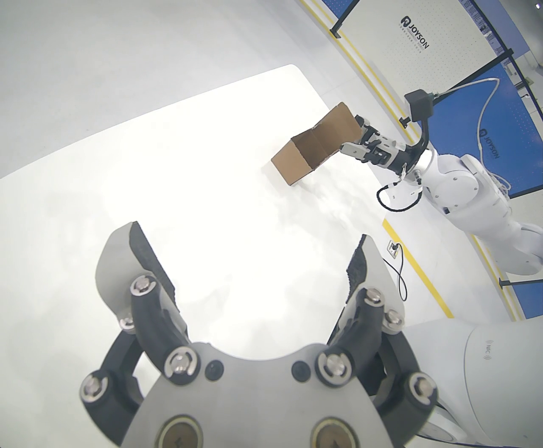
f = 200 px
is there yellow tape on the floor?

Yes, there are yellow lines on the floor at the right.

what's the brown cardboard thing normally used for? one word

Packaging

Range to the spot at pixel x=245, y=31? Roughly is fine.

I'd estimate 1.6 meters.

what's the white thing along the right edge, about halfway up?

It's a white robot arm with a gripper on its end.

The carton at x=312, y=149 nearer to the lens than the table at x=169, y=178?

no

